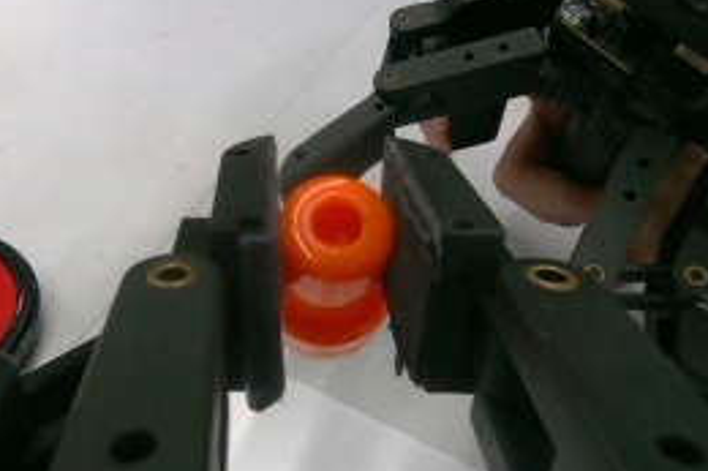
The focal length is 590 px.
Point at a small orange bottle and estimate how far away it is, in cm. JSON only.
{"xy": [339, 227], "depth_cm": 10.7}
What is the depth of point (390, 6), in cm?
42.0
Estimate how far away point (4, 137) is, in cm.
25.8
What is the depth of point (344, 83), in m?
0.343
